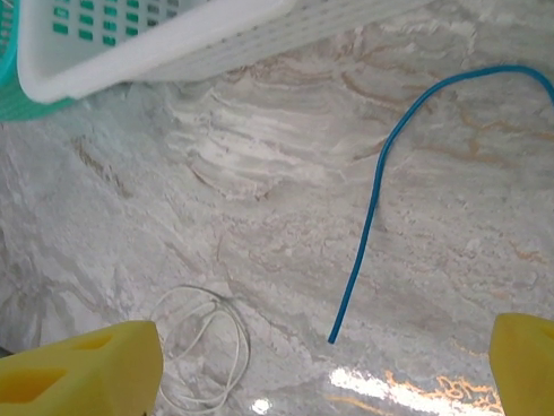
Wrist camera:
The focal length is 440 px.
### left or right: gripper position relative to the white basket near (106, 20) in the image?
right

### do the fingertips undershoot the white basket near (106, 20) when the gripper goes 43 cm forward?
no

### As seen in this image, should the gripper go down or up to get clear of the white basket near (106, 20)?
down

